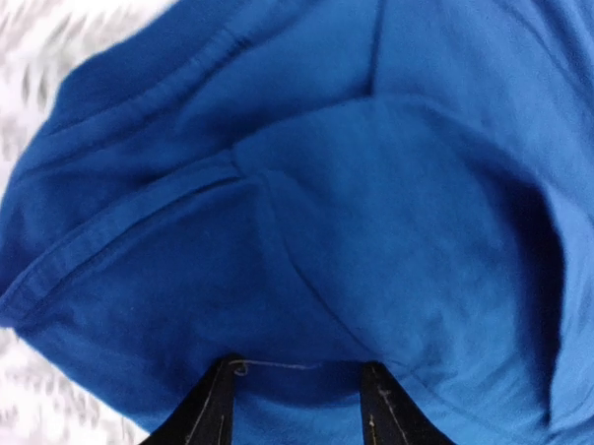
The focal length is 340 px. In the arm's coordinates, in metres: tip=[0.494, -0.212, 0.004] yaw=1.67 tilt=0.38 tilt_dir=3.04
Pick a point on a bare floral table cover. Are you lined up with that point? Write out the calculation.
Bare floral table cover: at (48, 21)
Where the gripper would land: (296, 365)
Error right in the picture: about -0.088 m
Error up in the picture: about 0.118 m
Picture right, in the arm's axes = (cos(yaw), sin(yaw)) = (cos(1.67), sin(1.67)) = (-0.099, 0.995)
Picture up, in the arm's axes = (-sin(yaw), cos(yaw)) = (-0.995, -0.099)
Move = error right * picture right + error up * picture up = -0.088 * (-0.099, 0.995) + 0.118 * (-0.995, -0.099) = (-0.109, -0.099) m
Target = tip + move = (0.494, -0.212) + (-0.109, -0.099) = (0.385, -0.311) m
Distance to move = sqrt((-0.109)^2 + (-0.099)^2) = 0.147 m
Lined up (within 0.02 m)? 0.147 >= 0.02, so no
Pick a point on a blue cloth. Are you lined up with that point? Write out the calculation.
Blue cloth: at (326, 171)
Where the gripper would land: (296, 365)
Error right in the picture: about 0.009 m
Error up in the picture: about 0.061 m
Picture right, in the arm's axes = (cos(yaw), sin(yaw)) = (cos(1.67), sin(1.67)) = (-0.099, 0.995)
Picture up, in the arm's axes = (-sin(yaw), cos(yaw)) = (-0.995, -0.099)
Move = error right * picture right + error up * picture up = 0.009 * (-0.099, 0.995) + 0.061 * (-0.995, -0.099) = (-0.062, 0.003) m
Target = tip + move = (0.494, -0.212) + (-0.062, 0.003) = (0.432, -0.209) m
Distance to move = sqrt((-0.062)^2 + 0.003^2) = 0.062 m
Lined up (within 0.02 m)? 0.062 >= 0.02, so no
